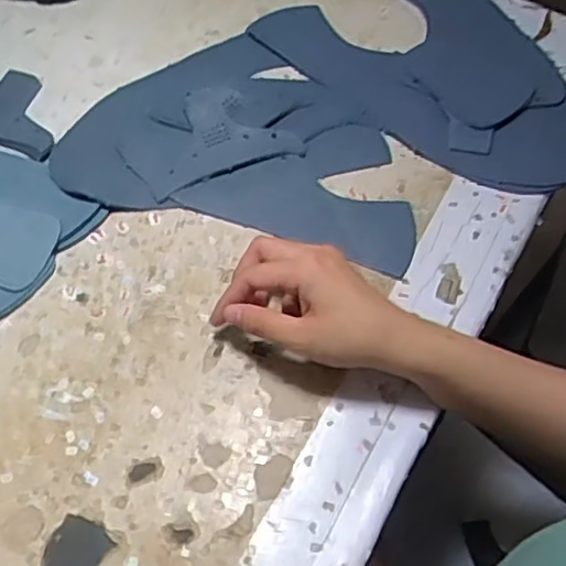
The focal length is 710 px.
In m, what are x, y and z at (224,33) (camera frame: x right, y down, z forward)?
(-0.054, -0.227, 0.634)

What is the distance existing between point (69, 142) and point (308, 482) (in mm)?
327

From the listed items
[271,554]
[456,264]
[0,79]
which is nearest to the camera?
[271,554]

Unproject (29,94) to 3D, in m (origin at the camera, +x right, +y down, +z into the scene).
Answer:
(-0.217, -0.161, 0.591)

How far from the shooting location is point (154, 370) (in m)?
0.474

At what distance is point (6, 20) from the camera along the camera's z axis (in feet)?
2.127

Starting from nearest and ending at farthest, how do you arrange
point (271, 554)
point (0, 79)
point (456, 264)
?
point (271, 554) → point (456, 264) → point (0, 79)

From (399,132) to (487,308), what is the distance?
16.0 cm

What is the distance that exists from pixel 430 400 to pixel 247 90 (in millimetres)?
290

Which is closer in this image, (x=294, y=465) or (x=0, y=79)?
(x=294, y=465)

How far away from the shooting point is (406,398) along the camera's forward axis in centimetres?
46.7

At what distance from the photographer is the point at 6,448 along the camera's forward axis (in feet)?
1.462

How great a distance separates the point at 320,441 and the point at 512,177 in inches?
9.96

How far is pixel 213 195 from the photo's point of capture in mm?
539

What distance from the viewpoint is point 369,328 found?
0.426 m

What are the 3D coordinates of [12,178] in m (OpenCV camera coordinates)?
(-0.211, -0.081, 0.543)

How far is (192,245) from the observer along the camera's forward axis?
1.720 feet

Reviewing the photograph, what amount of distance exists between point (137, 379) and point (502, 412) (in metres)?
0.233

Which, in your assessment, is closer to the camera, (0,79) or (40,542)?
(40,542)

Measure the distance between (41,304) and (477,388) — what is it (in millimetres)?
300

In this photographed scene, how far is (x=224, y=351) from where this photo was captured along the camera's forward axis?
481 millimetres

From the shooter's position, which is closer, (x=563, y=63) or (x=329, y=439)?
(x=329, y=439)

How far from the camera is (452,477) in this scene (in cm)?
62.3
